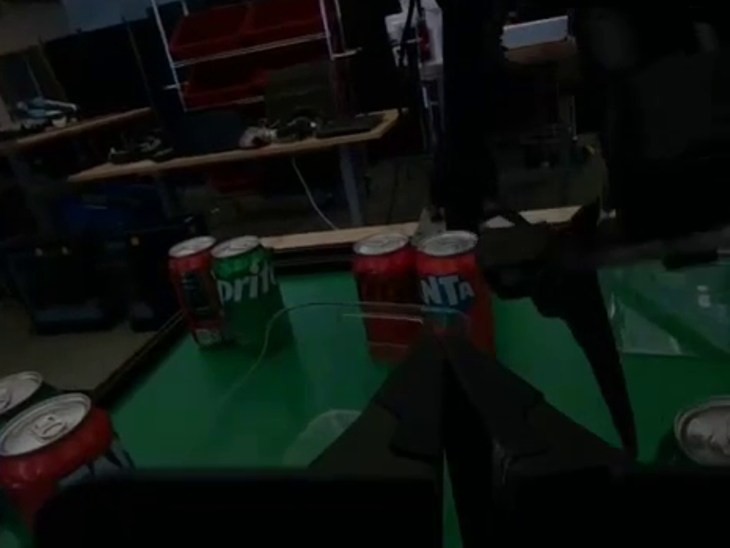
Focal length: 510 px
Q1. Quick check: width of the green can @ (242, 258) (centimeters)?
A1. Approximately 6.3 centimeters

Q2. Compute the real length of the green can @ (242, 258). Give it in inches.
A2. Approximately 5.0 inches

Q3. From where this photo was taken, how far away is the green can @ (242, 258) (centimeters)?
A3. Approximately 54.6 centimeters

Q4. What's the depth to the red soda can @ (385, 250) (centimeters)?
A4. Approximately 48.2 centimeters

